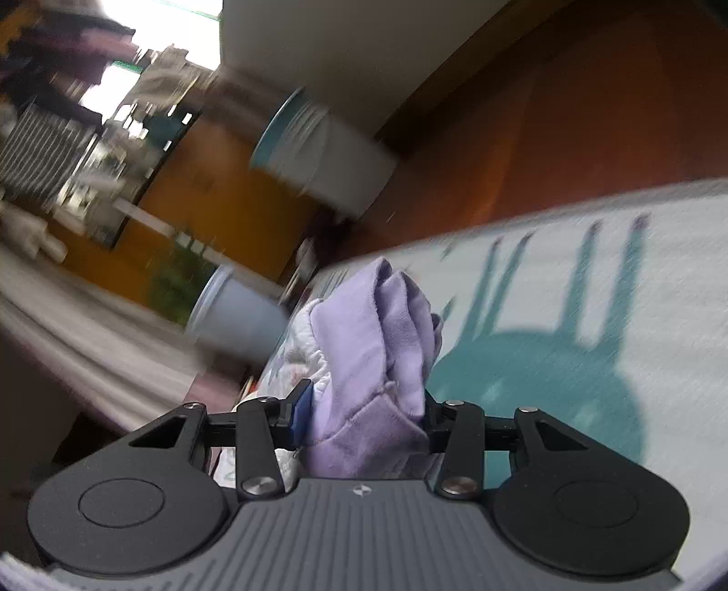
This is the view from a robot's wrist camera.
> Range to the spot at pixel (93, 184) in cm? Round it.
122 centimetres or so.
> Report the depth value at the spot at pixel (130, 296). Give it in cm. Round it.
Somewhere near 137 centimetres.
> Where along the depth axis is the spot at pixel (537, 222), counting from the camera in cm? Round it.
Looks like 28 centimetres.
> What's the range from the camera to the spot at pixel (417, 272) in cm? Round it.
48 centimetres, roughly.
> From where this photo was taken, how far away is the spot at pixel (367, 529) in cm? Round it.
The camera is 5 centimetres from the spot at pixel (367, 529).
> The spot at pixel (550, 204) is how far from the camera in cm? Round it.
It's about 27 centimetres away.
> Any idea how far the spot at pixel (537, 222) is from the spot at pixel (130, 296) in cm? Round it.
Roughly 169 centimetres.
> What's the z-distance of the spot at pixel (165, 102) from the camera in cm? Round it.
I'd say 120 centimetres.
